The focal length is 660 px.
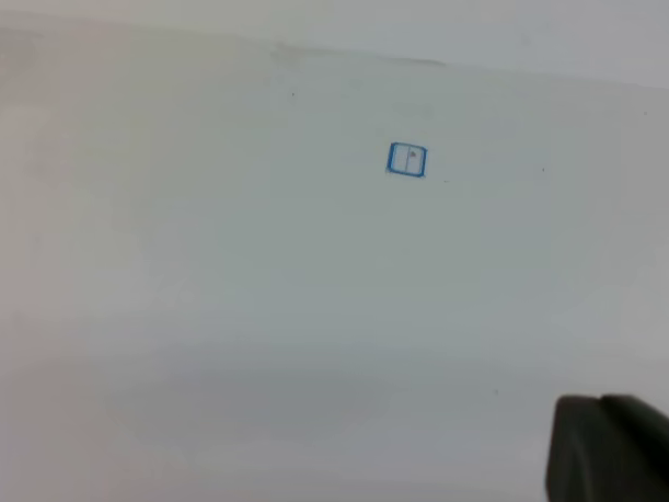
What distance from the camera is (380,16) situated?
541 mm

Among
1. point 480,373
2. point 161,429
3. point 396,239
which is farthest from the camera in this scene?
point 396,239

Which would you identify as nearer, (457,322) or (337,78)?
(457,322)

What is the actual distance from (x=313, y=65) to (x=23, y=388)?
352 mm

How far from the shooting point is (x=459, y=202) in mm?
432

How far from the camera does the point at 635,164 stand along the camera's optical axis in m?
0.506

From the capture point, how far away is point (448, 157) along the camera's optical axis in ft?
1.541

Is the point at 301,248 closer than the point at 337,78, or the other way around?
the point at 301,248

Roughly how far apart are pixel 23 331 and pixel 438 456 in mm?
189

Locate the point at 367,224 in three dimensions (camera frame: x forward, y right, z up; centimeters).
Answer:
(39.8, 2.0, 1.6)

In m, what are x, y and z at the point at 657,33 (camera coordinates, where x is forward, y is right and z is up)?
(0.559, 0.265, 0.178)

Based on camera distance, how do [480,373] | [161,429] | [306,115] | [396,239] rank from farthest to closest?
[306,115], [396,239], [480,373], [161,429]

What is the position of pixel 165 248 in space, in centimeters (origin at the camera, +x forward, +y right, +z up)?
(35.2, -8.9, 0.1)

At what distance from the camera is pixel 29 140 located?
40.0cm

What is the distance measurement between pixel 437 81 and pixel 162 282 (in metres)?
0.314

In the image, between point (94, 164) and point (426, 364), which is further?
point (94, 164)

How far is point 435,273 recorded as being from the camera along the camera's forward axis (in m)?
0.375

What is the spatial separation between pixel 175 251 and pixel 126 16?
27.6 centimetres

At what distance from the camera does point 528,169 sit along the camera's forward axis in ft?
1.560

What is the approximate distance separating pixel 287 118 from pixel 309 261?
0.481 ft

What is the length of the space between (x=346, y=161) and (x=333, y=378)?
0.182 meters

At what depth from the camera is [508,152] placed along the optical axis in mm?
488

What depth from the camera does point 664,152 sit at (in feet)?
1.734
